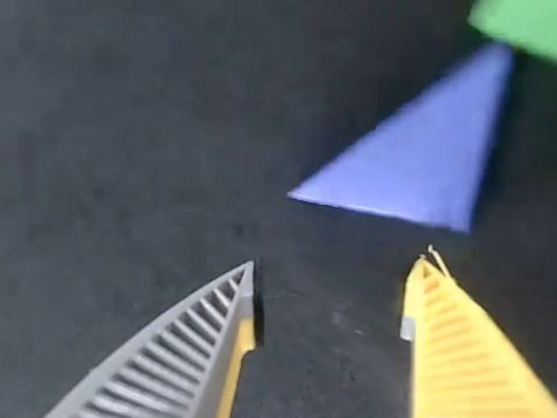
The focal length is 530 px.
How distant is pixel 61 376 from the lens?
0.706 feet

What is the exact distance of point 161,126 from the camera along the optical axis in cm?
17.4

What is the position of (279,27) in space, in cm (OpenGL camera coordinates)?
(0.0, 5.2, -15.4)

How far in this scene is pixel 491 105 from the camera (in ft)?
0.447

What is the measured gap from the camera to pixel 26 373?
22.2 centimetres

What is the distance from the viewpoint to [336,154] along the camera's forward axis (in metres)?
0.154

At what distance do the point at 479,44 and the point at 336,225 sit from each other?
0.062 meters

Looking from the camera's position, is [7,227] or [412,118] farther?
[7,227]

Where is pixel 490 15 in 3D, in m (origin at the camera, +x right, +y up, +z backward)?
(0.051, 0.046, -0.128)

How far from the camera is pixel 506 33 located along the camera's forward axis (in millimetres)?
125

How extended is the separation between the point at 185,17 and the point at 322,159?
0.200 ft

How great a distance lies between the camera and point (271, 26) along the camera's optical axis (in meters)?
0.154

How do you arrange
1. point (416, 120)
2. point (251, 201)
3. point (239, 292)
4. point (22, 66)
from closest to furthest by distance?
point (239, 292), point (416, 120), point (251, 201), point (22, 66)

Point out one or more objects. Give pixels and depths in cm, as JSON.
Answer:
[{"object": "violet triangle", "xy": [418, 158], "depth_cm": 14.6}]

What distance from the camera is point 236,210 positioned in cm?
17.0

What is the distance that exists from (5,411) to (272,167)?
0.167 metres

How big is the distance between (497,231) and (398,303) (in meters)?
0.035

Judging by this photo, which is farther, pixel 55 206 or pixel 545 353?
pixel 55 206
